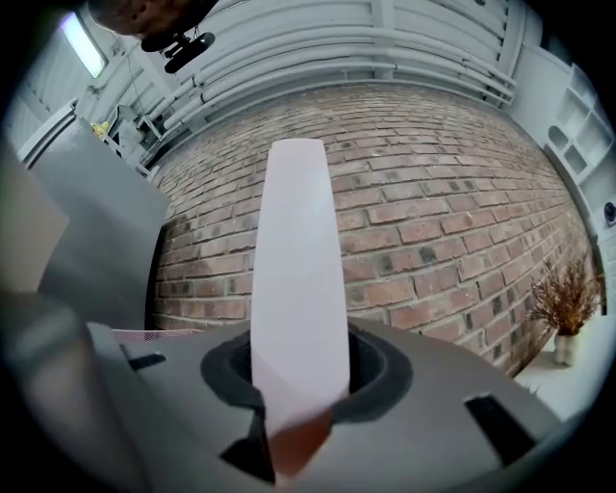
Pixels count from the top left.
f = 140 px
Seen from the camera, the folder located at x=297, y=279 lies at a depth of 0.08 m.
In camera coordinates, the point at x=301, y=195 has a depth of 0.10 m.
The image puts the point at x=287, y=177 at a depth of 0.10 m.
